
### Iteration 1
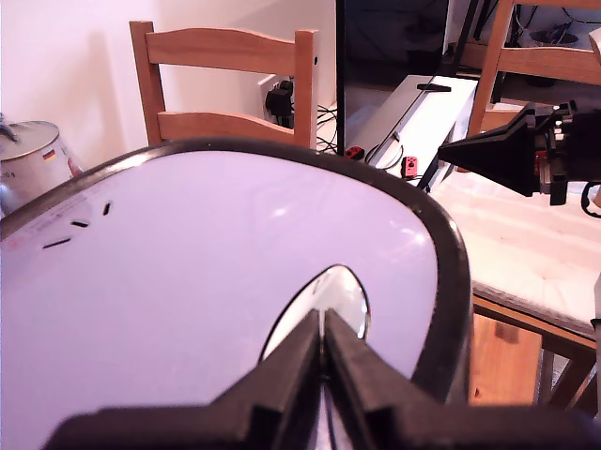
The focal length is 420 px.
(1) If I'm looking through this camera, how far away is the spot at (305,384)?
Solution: 9.5 centimeters.
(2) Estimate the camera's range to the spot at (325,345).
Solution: 11.5 centimeters.

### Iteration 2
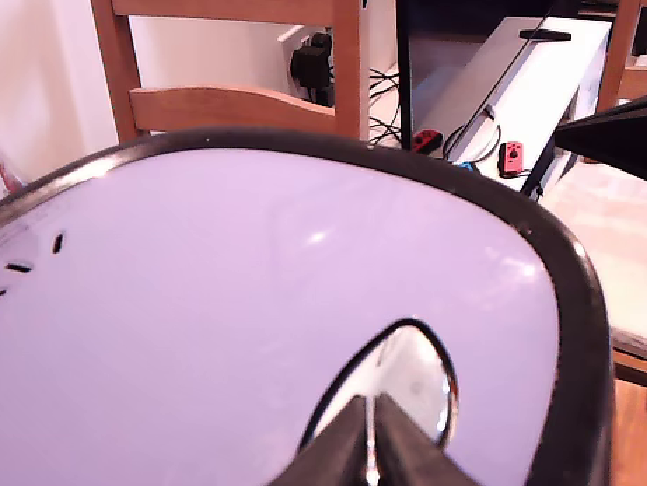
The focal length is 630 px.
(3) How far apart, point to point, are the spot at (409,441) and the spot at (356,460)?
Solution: 0.9 centimeters.
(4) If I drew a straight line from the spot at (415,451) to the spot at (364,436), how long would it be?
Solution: 1.3 centimeters.
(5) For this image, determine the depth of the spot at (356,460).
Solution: 10.3 centimeters.
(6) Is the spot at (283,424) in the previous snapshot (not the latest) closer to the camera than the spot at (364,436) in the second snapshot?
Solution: Yep.
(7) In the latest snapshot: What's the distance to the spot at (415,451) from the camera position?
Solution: 10.1 centimeters.

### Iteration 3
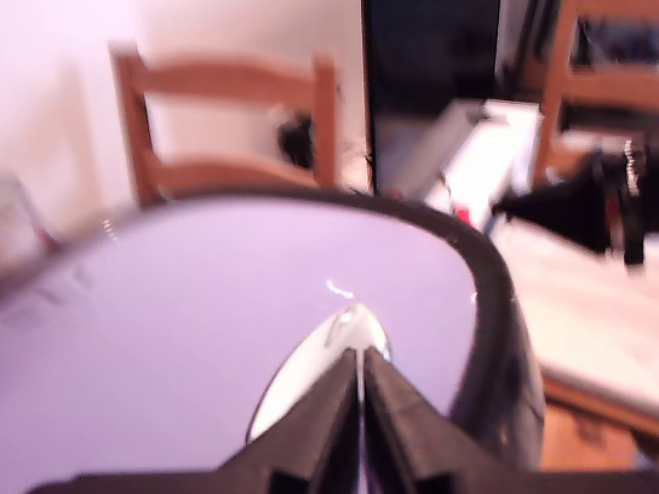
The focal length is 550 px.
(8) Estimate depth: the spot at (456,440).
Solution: 8.7 centimeters.
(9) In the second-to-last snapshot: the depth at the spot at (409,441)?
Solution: 10.5 centimeters.

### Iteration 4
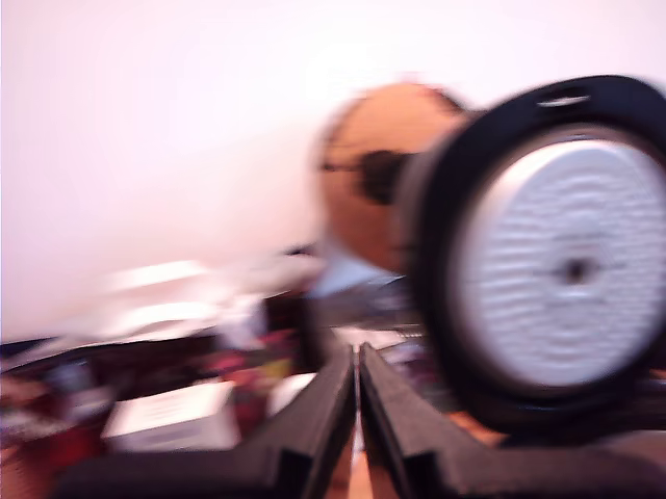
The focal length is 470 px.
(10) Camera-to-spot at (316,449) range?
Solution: 7.9 centimeters.
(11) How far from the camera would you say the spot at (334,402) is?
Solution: 9.5 centimeters.
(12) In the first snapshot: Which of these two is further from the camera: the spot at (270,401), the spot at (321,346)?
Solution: The spot at (321,346).
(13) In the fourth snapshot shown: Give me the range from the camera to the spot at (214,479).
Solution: 5.3 centimeters.
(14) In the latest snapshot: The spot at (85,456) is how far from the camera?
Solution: 49.5 centimeters.
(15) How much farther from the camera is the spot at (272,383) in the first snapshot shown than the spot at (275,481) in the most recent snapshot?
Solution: 3.3 centimeters.
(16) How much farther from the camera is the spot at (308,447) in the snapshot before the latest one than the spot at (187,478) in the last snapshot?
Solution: 3.3 centimeters.
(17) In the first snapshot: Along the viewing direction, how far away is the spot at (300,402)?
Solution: 8.9 centimeters.
